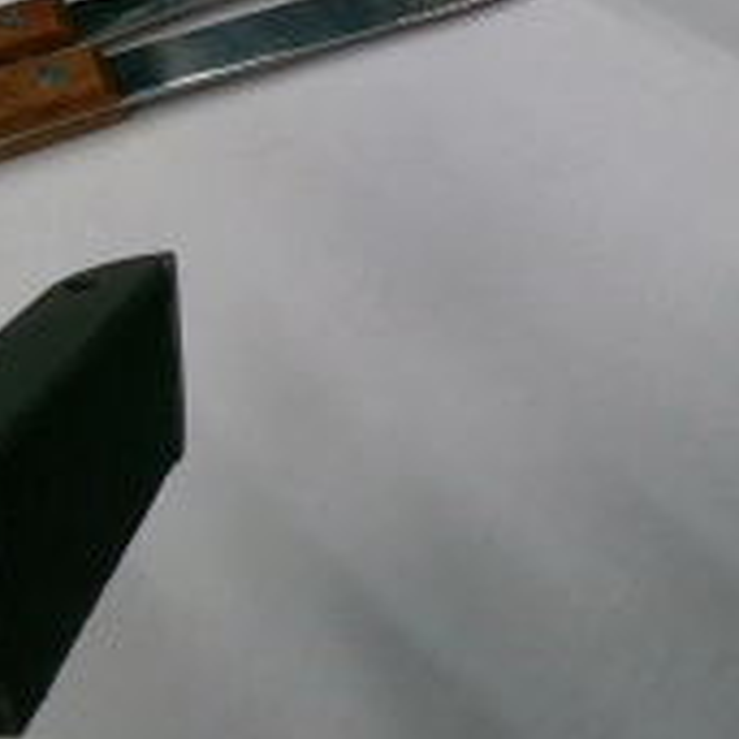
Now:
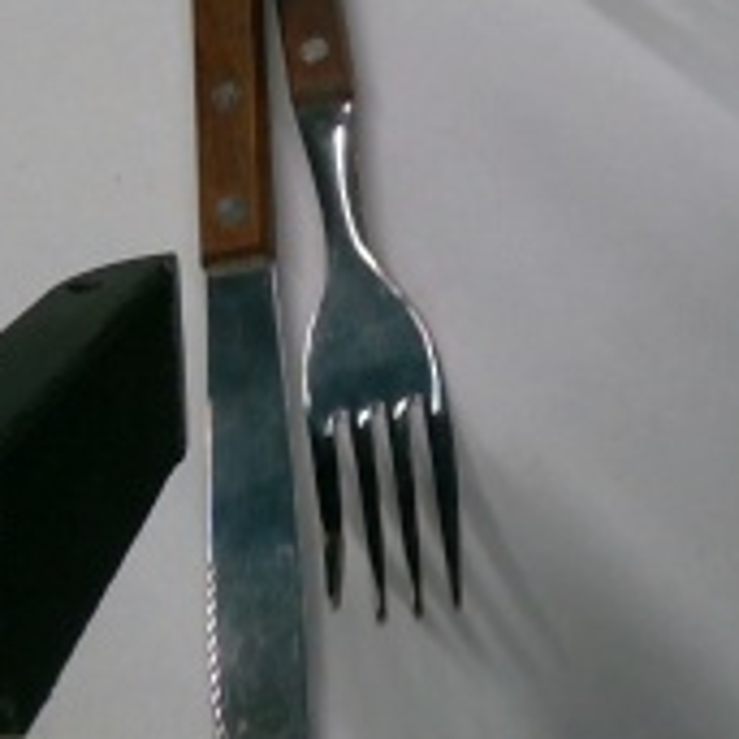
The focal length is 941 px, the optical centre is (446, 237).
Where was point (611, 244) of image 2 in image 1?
[457, 102]
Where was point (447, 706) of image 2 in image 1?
[308, 549]
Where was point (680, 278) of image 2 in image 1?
[529, 128]
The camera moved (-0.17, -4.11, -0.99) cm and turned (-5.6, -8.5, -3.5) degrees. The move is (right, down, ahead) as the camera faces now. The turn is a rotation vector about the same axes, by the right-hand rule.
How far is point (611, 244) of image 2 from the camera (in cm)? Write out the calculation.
Same point in image 1: (457, 102)
Lens distortion: small
With the camera's turn undone = (457, 102) rotated by (5.6, 8.5, 3.5) degrees = (611, 9)
Shift in y = 9 − 244 = -235 px
Pixels from centre = 9 − 237 = -228 px
Depth = (focal length × move down − pixels from centre × move ahead) / shift = (941 × (-4.11) − (-228) × (-0.99)) / (-235) = (-3867.51 − 225.72) / (-235) = -4093.23 / (-235) = 17.4 cm
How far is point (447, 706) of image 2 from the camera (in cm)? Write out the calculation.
Same point in image 1: (308, 549)
Lens distortion: small
With the camera's turn undone = (308, 549) rotated by (5.6, 8.5, 3.5) degrees = (435, 442)
Shift in y = 442 − 706 = -264 px
Pixels from centre = 442 − 237 = 205 px
Depth = (focal length × move down − pixels from centre × move ahead) / shift = (941 × (-4.11) − 205 × (-0.99)) / (-264) = (-3867.51 − (-202.95)) / (-264) = -3664.56 / (-264) = 13.9 cm
